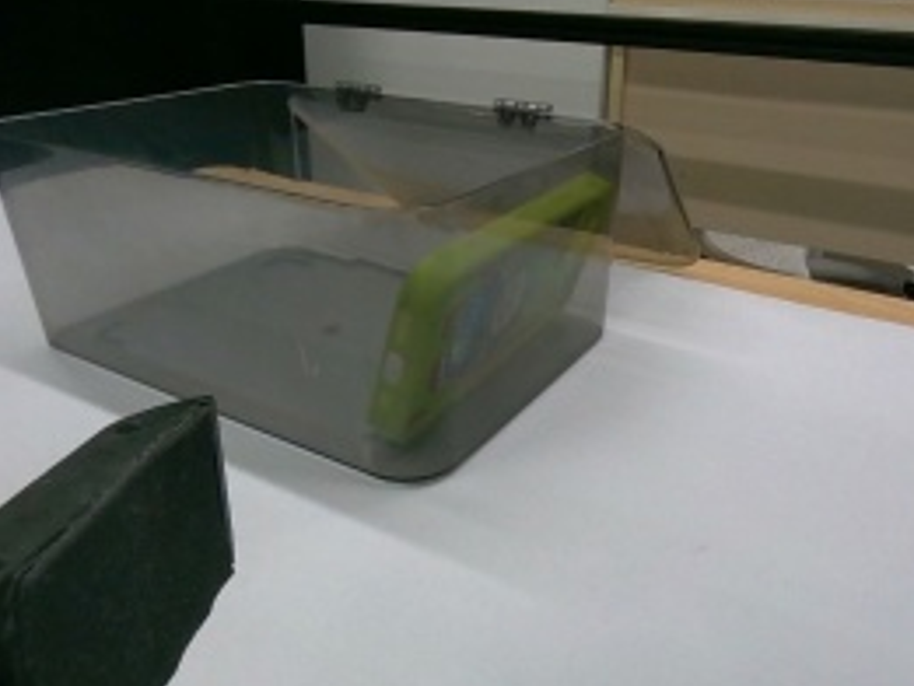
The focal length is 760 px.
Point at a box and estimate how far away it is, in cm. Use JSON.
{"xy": [316, 253], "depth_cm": 23.5}
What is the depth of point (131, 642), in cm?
7.2
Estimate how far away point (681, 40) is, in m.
1.05
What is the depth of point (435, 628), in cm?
20.8
